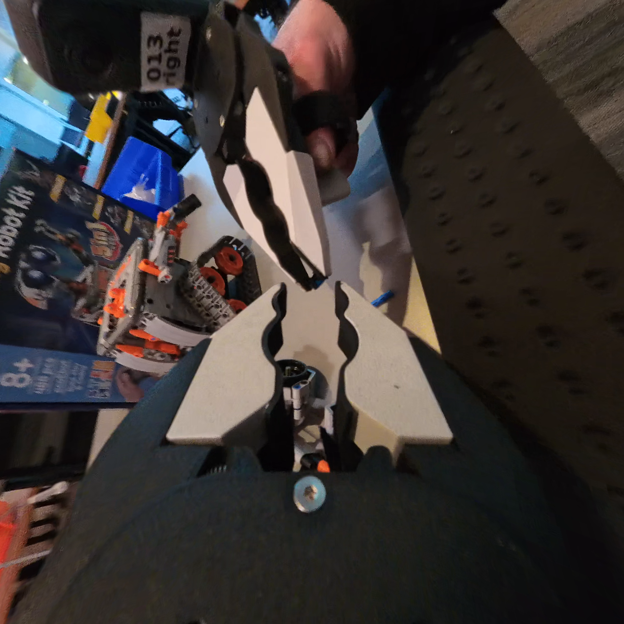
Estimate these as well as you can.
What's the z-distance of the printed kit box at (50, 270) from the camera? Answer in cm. 33.3 cm.
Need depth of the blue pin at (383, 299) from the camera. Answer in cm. It's 20.0 cm away.
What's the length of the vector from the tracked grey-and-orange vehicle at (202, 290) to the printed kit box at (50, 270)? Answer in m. Straight line: 0.244 m.
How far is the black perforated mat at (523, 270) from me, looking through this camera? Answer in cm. 13.7 cm.
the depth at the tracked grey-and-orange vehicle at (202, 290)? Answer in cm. 25.0 cm from the camera.
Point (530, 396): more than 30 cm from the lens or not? Nope
